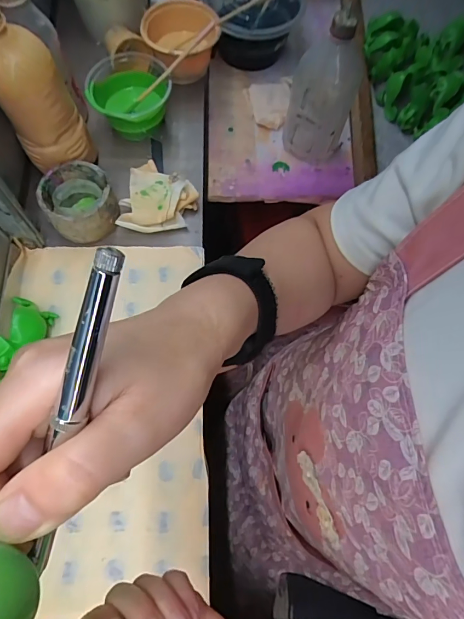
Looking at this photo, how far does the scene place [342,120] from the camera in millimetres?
593

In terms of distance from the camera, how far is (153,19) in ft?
1.940

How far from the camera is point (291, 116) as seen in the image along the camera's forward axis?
0.615 metres

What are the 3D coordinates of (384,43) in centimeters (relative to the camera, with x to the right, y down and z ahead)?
(27.6, -48.0, 72.4)

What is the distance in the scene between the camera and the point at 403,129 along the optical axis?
0.680 meters

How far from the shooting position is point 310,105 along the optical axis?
57.2 centimetres

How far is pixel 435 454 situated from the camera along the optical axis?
18.8cm

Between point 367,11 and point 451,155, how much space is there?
0.776m

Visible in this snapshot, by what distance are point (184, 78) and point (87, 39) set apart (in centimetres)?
27.3

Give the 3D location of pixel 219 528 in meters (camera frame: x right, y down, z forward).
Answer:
(-0.020, 0.361, 0.653)

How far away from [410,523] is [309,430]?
0.133 meters

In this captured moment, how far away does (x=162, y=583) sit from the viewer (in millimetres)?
247

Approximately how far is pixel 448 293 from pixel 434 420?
0.063 meters

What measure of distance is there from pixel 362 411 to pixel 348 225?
0.126 meters

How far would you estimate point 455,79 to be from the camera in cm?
69.1

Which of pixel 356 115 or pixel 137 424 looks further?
pixel 356 115

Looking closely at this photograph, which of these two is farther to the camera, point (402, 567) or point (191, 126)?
point (191, 126)

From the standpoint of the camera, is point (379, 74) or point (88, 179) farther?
point (379, 74)

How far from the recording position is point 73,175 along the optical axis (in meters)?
0.521

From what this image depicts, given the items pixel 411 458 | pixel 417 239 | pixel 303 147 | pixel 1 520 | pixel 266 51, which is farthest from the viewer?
pixel 266 51

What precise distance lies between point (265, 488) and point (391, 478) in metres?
0.312

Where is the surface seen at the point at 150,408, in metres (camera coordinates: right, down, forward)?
(-0.028, 0.034, 0.137)

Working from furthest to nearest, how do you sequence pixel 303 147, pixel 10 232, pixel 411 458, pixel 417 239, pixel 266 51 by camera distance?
1. pixel 266 51
2. pixel 303 147
3. pixel 10 232
4. pixel 417 239
5. pixel 411 458
